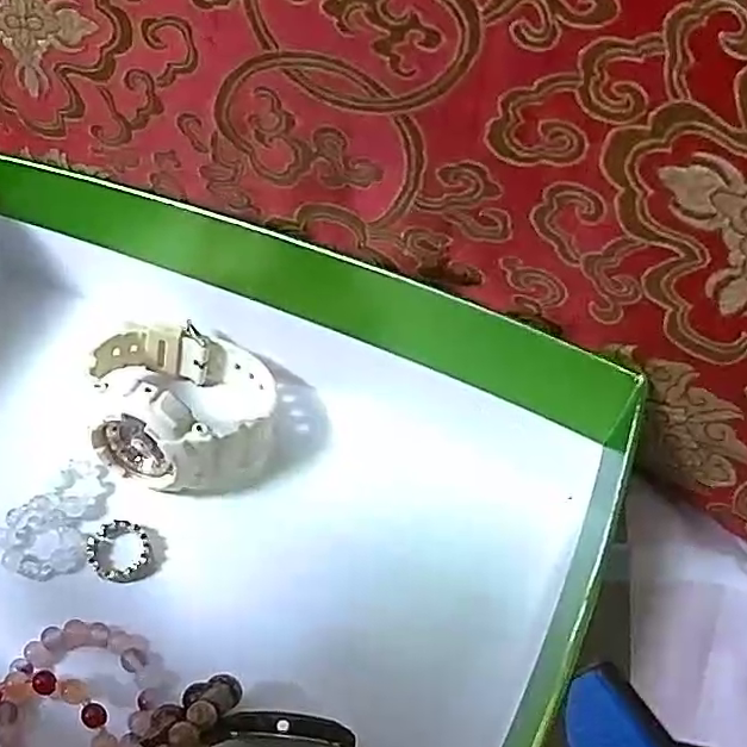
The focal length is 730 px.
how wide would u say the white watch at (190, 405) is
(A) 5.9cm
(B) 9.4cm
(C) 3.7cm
A
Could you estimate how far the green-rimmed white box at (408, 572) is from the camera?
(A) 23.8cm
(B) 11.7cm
A
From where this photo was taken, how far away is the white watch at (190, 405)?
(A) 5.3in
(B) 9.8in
B
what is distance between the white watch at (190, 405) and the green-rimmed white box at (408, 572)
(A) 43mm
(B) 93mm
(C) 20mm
B
